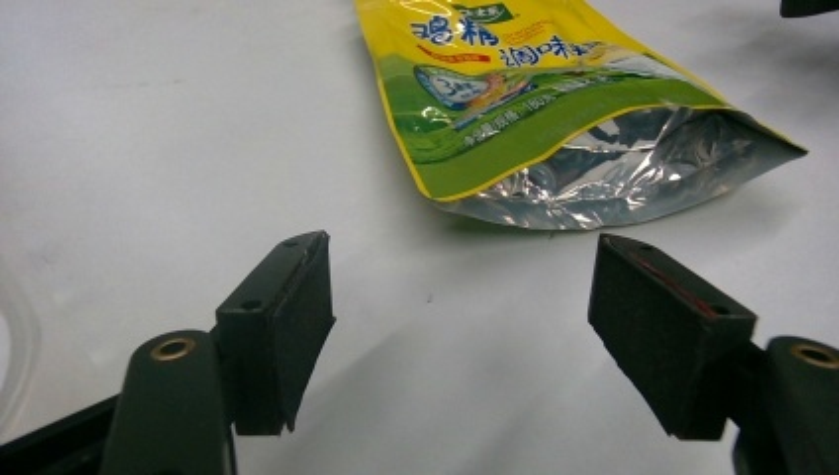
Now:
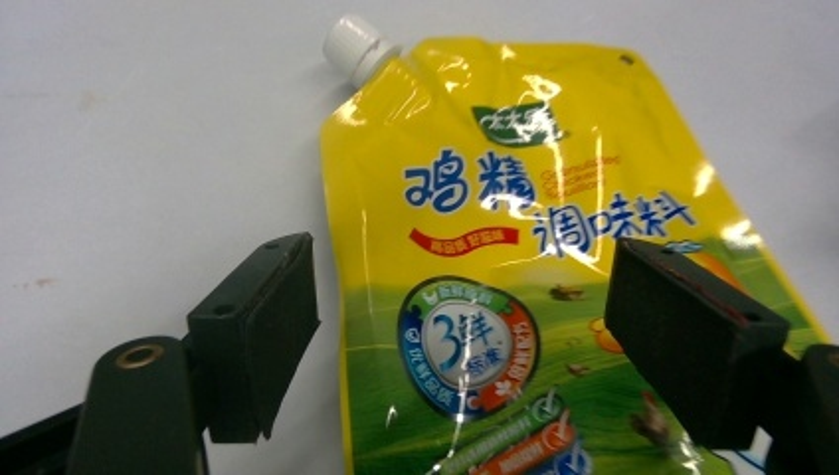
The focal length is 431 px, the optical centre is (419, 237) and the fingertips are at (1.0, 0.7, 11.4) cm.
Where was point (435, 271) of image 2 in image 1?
[435, 64]
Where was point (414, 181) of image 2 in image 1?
[417, 29]
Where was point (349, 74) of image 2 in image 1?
out of view
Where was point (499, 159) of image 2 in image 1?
[472, 21]
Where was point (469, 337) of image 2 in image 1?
[461, 89]
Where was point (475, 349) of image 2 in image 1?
[466, 92]
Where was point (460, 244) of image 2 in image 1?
[450, 58]
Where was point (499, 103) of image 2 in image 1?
[469, 4]
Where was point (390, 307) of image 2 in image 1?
[408, 67]
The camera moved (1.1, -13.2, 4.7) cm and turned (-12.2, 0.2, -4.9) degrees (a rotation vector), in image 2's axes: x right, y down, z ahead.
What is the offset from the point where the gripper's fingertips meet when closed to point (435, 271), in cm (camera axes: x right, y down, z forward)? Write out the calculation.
In image 1: (435, 64)
Lens distortion: small
Corrected for the turn = (435, 64) rotated by (12.2, -0.2, 4.9) degrees = (456, -52)
Disparity in y = -52 - 271 = -323 px
Pixels from centre = -52 - 237 = -289 px
Depth = (focal length · move down - pixels from centre · move ahead) / disparity = (431 · (-13.2) - (-289) · 4.7) / (-323) = (-5689.2 - (-1358.3)) / (-323) = -4330.9 / (-323) = 13.4 cm
Right of the camera = (x - centre x) · depth / focal length = (435 - 419) · 13.4 / 431 = 0.5 cm
Down from the camera = (y - centre y) · depth / focal length = (271 - 237) · 13.4 / 431 = 1.1 cm
From the fingertips = (right, down, depth) - fingertips = (0.5, 1.1, 13.4) - (1.0, 0.7, 11.4) = (-0.5, 0.4, 2.0) cm
Would closing now pinch that exact spot? no
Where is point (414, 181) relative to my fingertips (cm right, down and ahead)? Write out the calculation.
In image 1: (417, 29)
Lens distortion: small
Corrected for the turn = (417, 29) rotated by (12.2, -0.2, 4.9) degrees = (440, -98)
Disparity in y = -98 - 181 = -279 px
Pixels from centre = -98 - 237 = -335 px
Depth = (focal length · move down - pixels from centre · move ahead) / disparity = (431 · (-13.2) - (-335) · 4.7) / (-279) = (-5689.2 - (-1574.5)) / (-279) = -4114.7 / (-279) = 14.7 cm
Right of the camera = (x - centre x) · depth / focal length = (414 - 419) · 14.7 / 431 = -0.2 cm
Down from the camera = (y - centre y) · depth / focal length = (181 - 237) · 14.7 / 431 = -1.9 cm
From the fingertips = (right, down, depth) - fingertips = (-0.2, -1.9, 14.7) - (1.0, 0.7, 11.4) = (-1.2, -2.6, 3.3) cm
Would closing now pinch that exact spot? no
